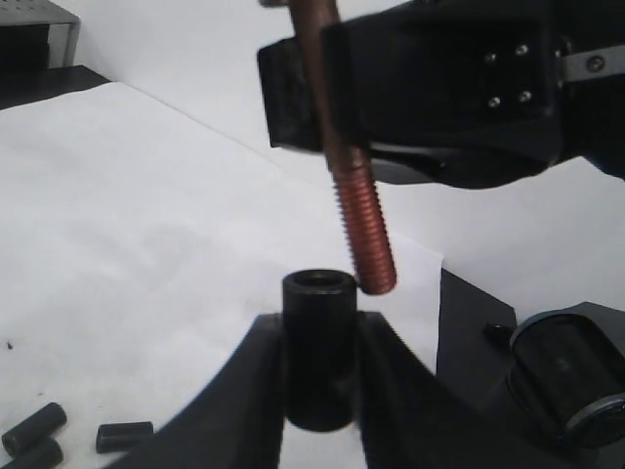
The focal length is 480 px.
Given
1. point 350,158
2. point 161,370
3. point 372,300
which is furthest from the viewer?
point 372,300

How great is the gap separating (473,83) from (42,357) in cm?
35.0

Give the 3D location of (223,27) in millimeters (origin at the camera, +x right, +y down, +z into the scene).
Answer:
(-121, -249, 649)

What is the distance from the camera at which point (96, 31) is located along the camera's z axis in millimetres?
710

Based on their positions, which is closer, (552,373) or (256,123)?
(552,373)

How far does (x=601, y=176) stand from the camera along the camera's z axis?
2.069 feet

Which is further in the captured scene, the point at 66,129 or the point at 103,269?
the point at 66,129

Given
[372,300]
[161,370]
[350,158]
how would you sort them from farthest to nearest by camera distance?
[372,300] > [161,370] > [350,158]

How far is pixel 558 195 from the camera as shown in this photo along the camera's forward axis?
2.160 feet

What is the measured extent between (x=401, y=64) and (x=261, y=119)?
0.592 metres

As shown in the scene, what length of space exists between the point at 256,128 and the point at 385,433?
2.135 ft

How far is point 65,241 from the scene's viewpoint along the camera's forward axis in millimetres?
446

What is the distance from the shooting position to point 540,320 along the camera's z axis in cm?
42.4

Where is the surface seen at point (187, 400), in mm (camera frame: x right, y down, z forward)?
(-97, 143, 372)

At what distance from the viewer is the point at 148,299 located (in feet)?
1.421

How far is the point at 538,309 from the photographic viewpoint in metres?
0.748

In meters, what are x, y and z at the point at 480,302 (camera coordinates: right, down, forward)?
(0.248, 0.131, 0.716)

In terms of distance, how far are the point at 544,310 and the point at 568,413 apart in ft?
1.376

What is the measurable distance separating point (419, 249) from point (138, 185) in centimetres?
41.7

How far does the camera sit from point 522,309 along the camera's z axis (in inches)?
29.74

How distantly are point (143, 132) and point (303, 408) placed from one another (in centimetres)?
61.5

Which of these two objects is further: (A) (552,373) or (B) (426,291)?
(B) (426,291)

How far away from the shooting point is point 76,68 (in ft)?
2.411
